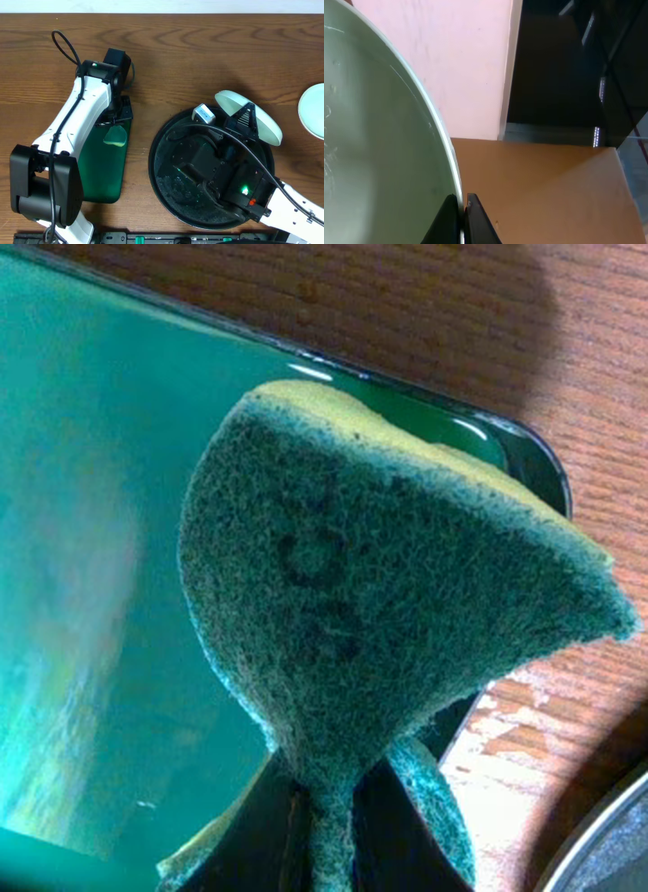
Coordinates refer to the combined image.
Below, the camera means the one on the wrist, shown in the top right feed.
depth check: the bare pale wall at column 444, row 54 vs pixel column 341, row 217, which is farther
the bare pale wall at column 444, row 54
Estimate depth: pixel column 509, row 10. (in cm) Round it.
roughly 54 cm
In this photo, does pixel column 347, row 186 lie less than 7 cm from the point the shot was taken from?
no
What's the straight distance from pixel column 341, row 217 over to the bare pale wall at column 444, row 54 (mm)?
roughly 536 mm
